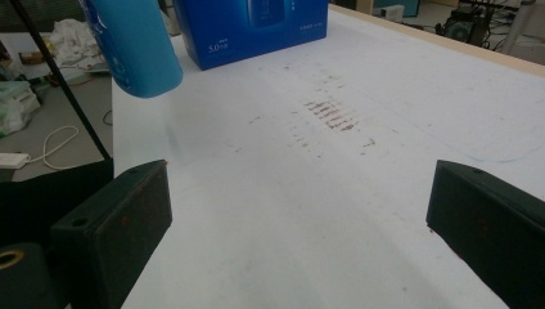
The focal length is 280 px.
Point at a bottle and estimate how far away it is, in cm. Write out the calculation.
Pixel: (124, 21)
Edge pixels: (104, 53), (165, 29)
Span in pixels = √((165 − 104)² + (53 − 29)²) = 66 px
Real span ≈ 5.9 cm
Distance from the camera = focal length × real span / span in pixels = 280 × 5.9 / 66 = 25.0 cm
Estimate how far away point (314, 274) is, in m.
0.169
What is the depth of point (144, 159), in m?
0.278
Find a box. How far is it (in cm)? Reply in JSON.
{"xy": [233, 30], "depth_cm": 40.5}
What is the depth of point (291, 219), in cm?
20.2
